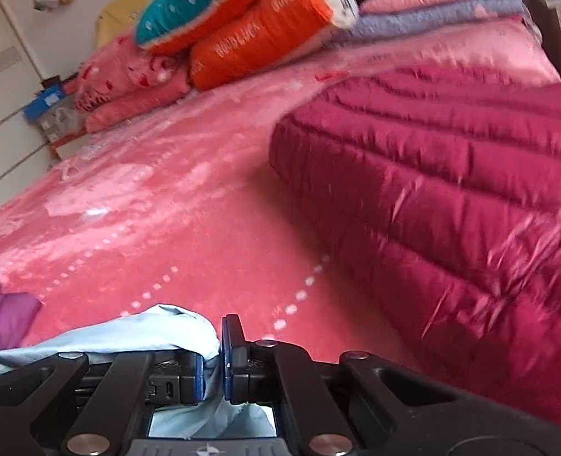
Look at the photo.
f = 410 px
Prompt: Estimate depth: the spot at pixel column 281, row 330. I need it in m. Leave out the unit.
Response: 0.317

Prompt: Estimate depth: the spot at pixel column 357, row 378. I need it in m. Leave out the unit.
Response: 0.080

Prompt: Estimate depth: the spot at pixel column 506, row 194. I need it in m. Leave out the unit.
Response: 0.243

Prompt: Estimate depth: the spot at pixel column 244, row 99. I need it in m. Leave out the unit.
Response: 0.974

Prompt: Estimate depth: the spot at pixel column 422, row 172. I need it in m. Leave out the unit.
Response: 0.304

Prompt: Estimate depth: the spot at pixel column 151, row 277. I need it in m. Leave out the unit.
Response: 0.445

